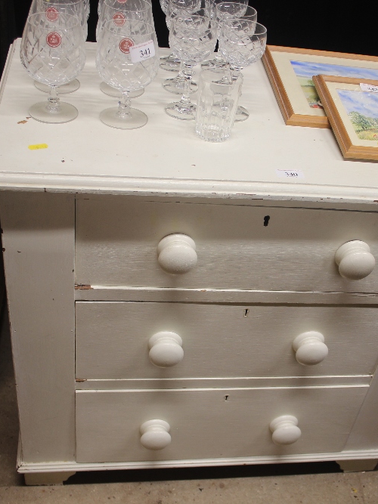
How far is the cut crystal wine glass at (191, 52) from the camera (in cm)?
100.8
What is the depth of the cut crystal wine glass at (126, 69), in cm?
92.9
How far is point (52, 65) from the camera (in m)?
0.91
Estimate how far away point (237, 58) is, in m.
1.00
